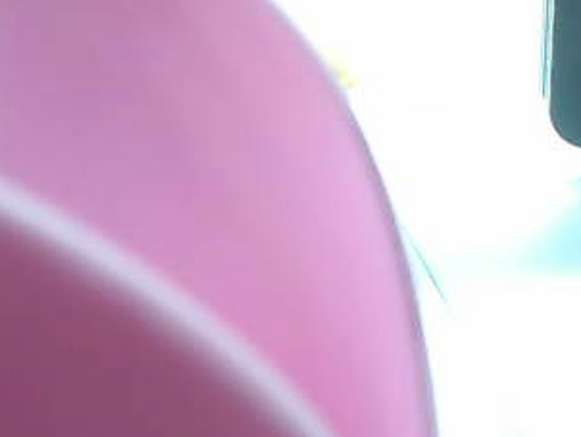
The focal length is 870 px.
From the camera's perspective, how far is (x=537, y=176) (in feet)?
1.846

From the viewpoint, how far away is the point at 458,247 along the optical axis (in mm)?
488

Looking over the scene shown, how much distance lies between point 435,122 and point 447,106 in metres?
0.036

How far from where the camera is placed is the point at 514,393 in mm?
373

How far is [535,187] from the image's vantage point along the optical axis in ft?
1.798

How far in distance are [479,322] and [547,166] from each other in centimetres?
19.5

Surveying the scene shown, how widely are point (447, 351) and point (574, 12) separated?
0.216 meters

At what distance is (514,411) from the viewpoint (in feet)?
1.190

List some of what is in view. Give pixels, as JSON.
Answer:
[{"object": "watering can", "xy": [52, 283]}]

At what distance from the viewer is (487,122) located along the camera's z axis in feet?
2.160

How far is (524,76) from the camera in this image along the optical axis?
2.452ft

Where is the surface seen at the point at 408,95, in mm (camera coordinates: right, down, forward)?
(99, -103, 724)

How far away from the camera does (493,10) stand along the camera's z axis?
0.961m

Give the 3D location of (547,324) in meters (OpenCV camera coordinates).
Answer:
(0.124, 0.051, 0.415)
